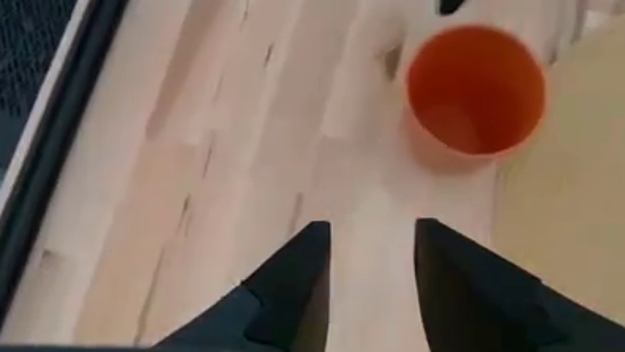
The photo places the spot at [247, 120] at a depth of 395 mm.
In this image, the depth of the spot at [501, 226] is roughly 362 mm.
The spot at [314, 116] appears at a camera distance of 391 mm.
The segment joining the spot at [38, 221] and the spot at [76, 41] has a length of 141 mm.
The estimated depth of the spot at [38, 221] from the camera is 391 mm.
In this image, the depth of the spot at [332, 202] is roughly 377 mm.
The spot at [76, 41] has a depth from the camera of 400 mm.
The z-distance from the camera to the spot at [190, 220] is 383 mm.
